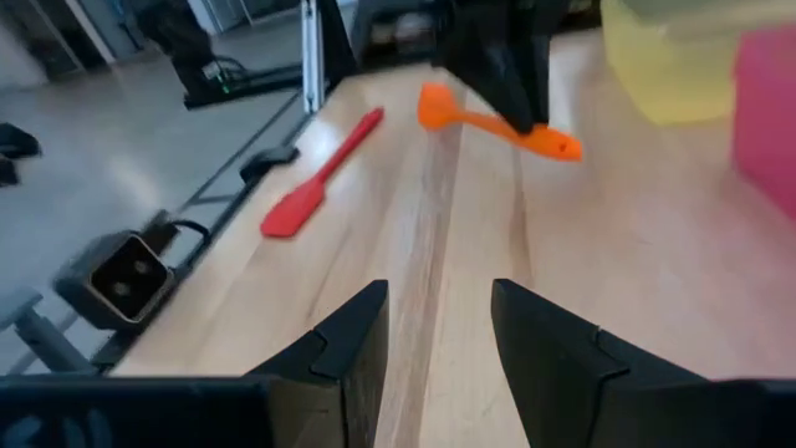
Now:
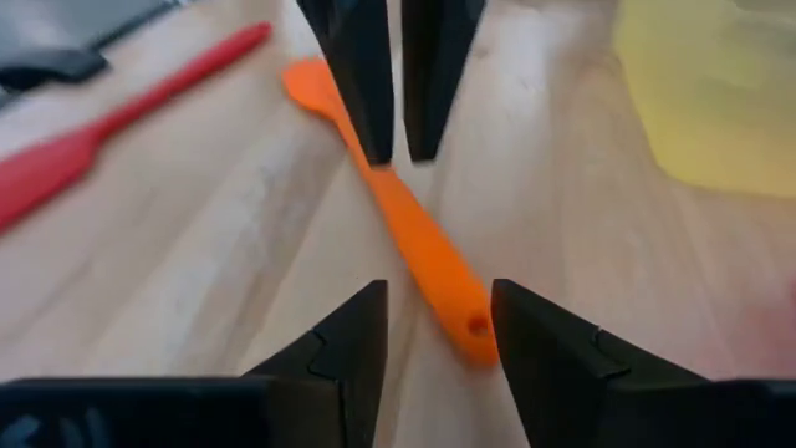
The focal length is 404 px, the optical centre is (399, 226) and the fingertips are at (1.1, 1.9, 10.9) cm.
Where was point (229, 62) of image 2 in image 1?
[367, 132]
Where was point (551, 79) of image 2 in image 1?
[572, 94]
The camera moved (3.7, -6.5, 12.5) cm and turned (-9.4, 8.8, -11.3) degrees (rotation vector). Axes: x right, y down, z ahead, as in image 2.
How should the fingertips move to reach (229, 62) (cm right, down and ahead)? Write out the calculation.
Same point in image 1: (367, 132)
Lens distortion: small
With the camera's turn undone = (367, 132) rotated by (9.4, -8.8, 11.3) degrees = (328, 45)
Shift in x = 328 − 229 = 99 px
Pixels from centre = 328 − 399 = -71 px
Depth = (focal length × move right − pixels from centre × move ahead) / shift = (404 × 3.7 − (-71) × 12.5) / 99 = (1494.8 − (-887.5)) / 99 = 2382.3 / 99 = 24.1 cm
Right of the camera = (x − centre x) × depth / focal length = (229 − 399) × 24.1 / 404 = -10.1 cm
Down from the camera = (y − centre y) × depth / focal length = (62 − 226) × 24.1 / 404 = -9.8 cm
Offset = (right, down, depth) − fingertips = (-10.1, -9.8, 24.1) − (1.1, 1.9, 10.9) = (-11.2, -11.7, 13.2) cm
If I closed now, would that point be between the fingertips? no
